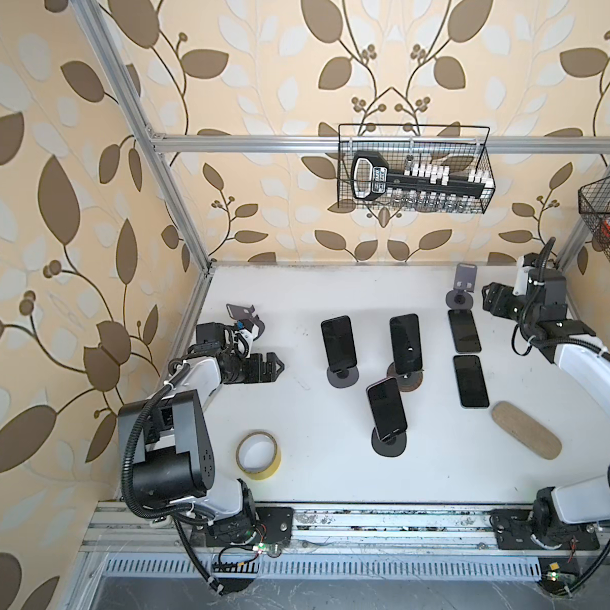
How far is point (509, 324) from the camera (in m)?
1.078
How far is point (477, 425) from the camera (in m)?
0.901
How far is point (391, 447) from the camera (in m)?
0.859
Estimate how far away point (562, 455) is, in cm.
83.4
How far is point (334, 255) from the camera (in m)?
1.237
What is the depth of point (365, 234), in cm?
117.4
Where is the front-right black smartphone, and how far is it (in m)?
(465, 332), 1.058 m
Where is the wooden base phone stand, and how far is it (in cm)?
(409, 382), 96.4 cm
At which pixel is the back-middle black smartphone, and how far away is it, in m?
(403, 328), 0.880 m
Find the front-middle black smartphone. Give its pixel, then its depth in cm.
(386, 404), 78.9 cm
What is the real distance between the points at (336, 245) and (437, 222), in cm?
32.6
